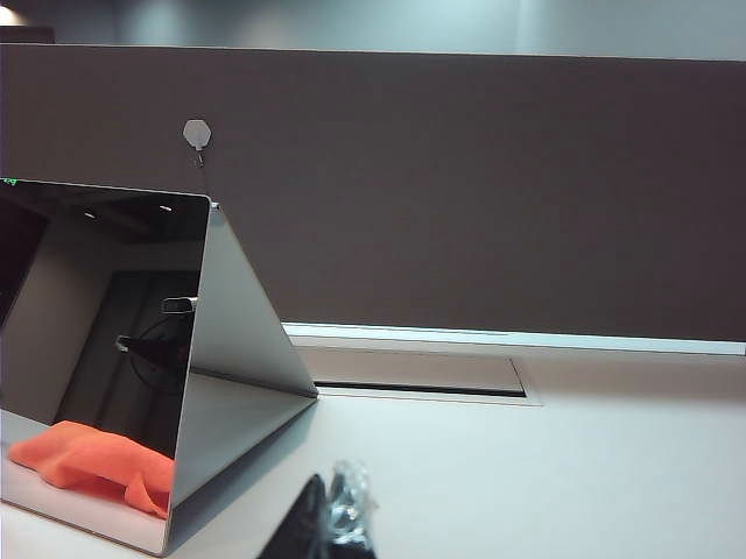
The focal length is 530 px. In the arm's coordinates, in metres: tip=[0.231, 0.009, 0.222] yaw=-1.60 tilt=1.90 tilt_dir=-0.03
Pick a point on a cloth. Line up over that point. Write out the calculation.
Cloth: pixel (76, 457)
Where the gripper would land: below the image
Offset right in the image ≈ -0.190 m
Offset up in the image ≈ 0.227 m
Image right, in the arm's axes = (cos(yaw), sin(yaw)) = (cos(-1.60), sin(-1.60)) = (-0.029, -1.000)
Image up, in the arm's axes = (-sin(yaw), cos(yaw)) = (1.000, -0.029)
Move = offset right · image right + offset up · image up = -0.190 · (-0.029, -1.000) + 0.227 · (1.000, -0.029) = (0.233, 0.183) m
Goal = tip + move = (0.231, 0.009) + (0.233, 0.183) = (0.464, 0.192) m
Length of the move = √(0.233² + 0.183²) = 0.296 m
Lined up already (within 0.02 m)? 0.296 ≥ 0.02, so no
